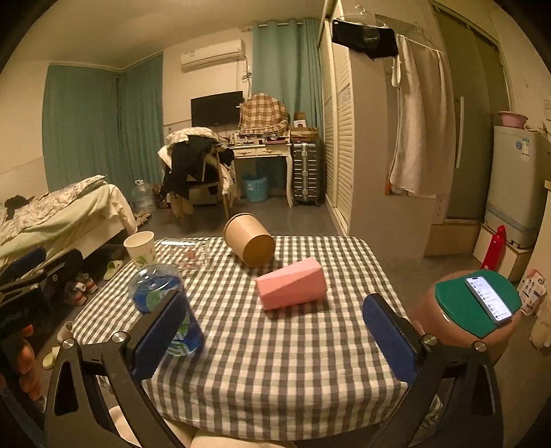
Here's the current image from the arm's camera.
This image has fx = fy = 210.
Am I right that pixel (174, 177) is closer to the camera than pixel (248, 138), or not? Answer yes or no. Yes
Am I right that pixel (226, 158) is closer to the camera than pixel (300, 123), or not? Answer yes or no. Yes
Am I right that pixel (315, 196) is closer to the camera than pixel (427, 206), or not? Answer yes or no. No
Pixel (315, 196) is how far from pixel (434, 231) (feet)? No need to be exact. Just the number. 4
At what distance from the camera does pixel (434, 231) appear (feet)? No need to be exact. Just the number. 4
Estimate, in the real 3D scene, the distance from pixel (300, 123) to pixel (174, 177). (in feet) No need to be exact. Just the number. 5
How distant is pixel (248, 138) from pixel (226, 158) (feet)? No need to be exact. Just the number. 2
